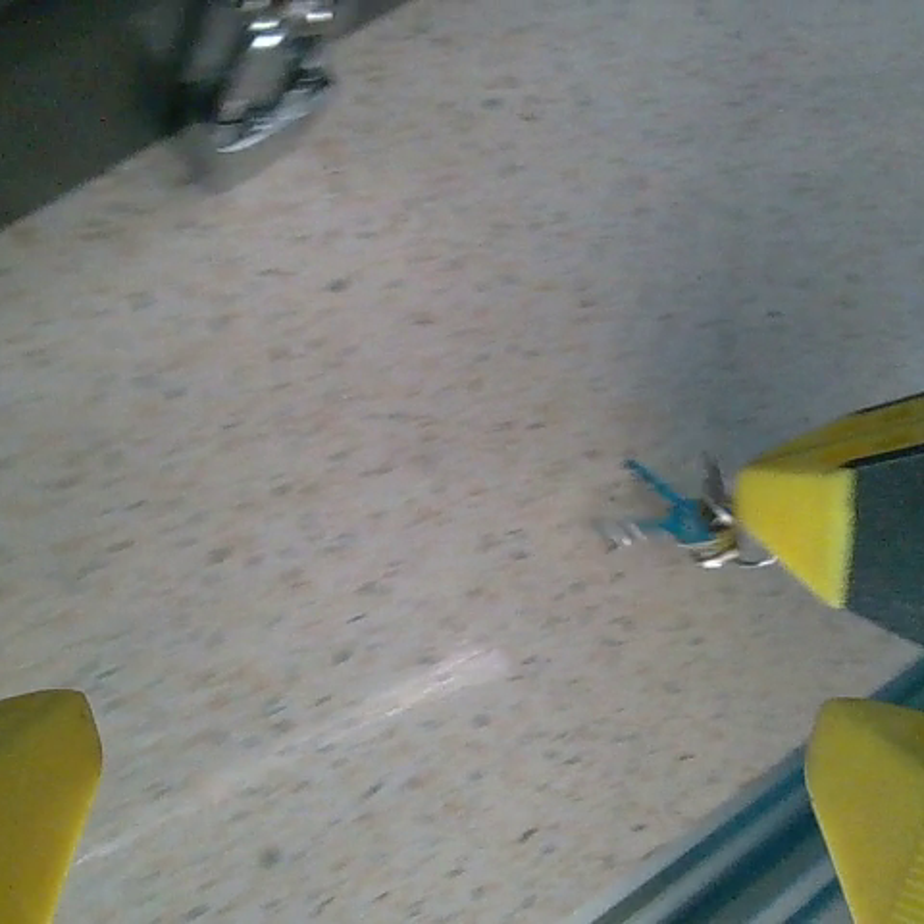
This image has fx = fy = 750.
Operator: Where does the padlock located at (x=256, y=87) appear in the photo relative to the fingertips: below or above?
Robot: Above
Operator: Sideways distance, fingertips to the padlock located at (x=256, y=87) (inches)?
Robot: 1.4 in to the left
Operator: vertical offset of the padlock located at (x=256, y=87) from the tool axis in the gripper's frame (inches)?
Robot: 2.8 in up
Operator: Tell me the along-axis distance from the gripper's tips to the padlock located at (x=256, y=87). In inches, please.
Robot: Approximately 3.4 in
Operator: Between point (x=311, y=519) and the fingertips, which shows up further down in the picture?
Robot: The fingertips
